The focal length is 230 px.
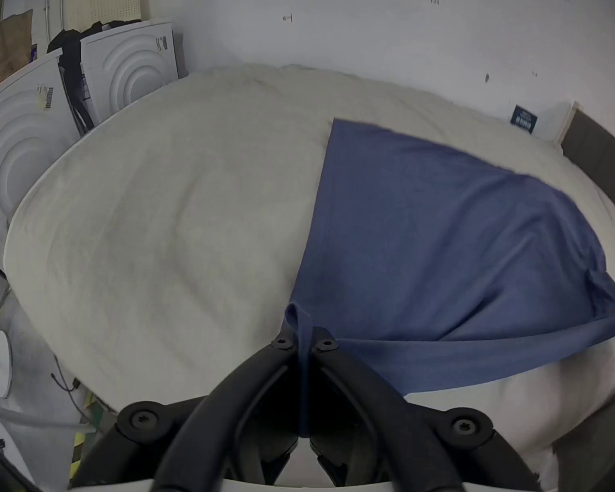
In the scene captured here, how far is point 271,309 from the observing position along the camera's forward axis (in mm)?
183

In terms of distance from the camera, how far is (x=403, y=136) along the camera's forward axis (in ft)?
1.217

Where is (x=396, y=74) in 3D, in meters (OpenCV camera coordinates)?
(0.410, -0.773, 0.791)

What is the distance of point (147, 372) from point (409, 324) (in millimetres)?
219

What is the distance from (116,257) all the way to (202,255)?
11.3cm

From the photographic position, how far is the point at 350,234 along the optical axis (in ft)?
0.749

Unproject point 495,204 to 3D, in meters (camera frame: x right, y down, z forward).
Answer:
(0.287, -0.057, 0.268)

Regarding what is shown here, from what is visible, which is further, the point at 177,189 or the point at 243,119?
the point at 243,119

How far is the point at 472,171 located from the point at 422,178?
12.9cm

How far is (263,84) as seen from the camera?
0.572 metres

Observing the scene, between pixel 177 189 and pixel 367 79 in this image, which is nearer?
pixel 177 189

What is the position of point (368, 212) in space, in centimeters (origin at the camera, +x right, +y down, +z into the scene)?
(6.8, -3.7, 24.8)

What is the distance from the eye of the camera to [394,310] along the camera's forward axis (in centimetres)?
17.9

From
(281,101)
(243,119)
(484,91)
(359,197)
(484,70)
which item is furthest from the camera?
(484,91)

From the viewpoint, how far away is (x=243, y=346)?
0.164 meters

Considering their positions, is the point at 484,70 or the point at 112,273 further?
the point at 484,70

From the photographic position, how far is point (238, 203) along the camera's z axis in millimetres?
254

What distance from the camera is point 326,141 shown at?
34.6cm

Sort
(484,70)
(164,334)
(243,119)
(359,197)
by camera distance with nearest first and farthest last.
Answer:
(164,334) < (359,197) < (243,119) < (484,70)

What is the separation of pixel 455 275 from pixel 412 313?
0.223ft

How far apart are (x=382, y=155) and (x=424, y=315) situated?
0.809ft

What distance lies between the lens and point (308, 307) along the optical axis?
0.590ft

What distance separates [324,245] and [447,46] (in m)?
1.122
